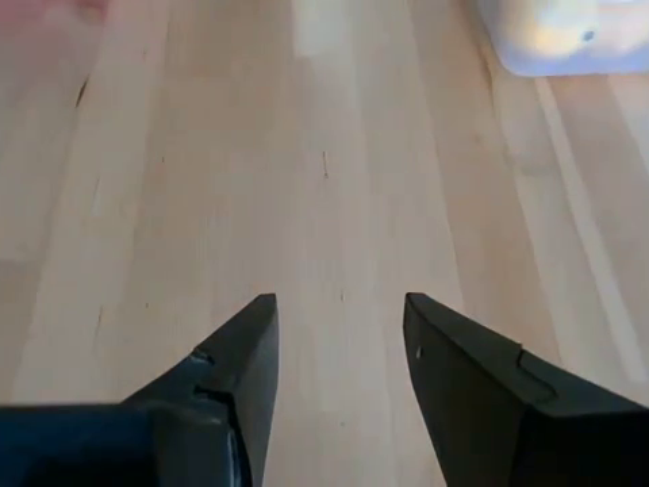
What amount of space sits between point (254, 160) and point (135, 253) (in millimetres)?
92

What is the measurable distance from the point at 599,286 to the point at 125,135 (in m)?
0.302

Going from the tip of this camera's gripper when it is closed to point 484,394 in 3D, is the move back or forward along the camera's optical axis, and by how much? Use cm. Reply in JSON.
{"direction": "back", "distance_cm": 4.1}

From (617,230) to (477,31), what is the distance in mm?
181

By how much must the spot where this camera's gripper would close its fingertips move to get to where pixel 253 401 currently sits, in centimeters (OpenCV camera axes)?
(-1.6, 1.0, -3.1)

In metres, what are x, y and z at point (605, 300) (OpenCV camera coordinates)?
(0.159, 0.033, 0.260)

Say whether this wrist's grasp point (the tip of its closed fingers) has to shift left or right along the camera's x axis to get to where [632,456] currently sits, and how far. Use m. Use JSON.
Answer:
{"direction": "right", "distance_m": 0.026}

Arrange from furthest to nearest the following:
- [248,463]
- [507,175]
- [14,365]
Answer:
[507,175] > [14,365] > [248,463]

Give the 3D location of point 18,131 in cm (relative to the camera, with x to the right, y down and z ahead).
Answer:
(-19.6, -7.2, 26.7)

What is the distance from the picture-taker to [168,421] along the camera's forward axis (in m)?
0.043

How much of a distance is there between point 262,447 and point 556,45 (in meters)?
0.335

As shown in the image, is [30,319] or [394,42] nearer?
[30,319]

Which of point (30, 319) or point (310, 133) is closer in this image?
point (30, 319)

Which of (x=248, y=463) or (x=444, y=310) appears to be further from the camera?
(x=444, y=310)

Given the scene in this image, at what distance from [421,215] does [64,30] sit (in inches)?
11.35

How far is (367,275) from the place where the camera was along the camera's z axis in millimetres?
251

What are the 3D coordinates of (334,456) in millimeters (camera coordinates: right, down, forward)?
(5, 101, 210)

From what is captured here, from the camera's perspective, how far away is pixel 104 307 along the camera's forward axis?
22.7 cm

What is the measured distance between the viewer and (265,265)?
0.810ft

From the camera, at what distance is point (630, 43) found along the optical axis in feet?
1.053

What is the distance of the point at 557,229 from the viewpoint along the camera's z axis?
0.912ft

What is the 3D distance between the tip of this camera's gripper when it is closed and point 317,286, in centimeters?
13.6

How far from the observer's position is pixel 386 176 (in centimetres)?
28.1

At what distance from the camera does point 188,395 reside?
60 mm

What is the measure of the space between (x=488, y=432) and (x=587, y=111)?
0.325 m

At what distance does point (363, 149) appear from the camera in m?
0.288

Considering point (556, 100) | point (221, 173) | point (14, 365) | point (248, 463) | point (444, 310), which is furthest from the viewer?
point (556, 100)
